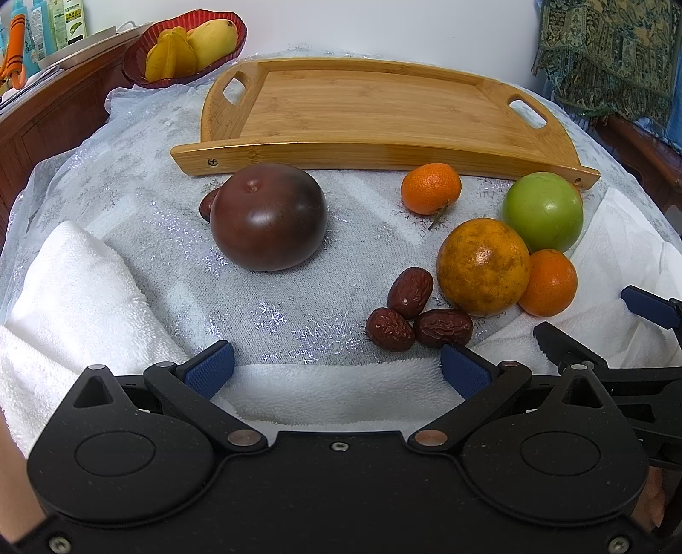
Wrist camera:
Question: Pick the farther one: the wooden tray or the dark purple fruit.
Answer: wooden tray

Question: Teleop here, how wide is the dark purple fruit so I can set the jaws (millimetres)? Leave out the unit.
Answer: 64

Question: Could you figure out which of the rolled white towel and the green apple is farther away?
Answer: green apple

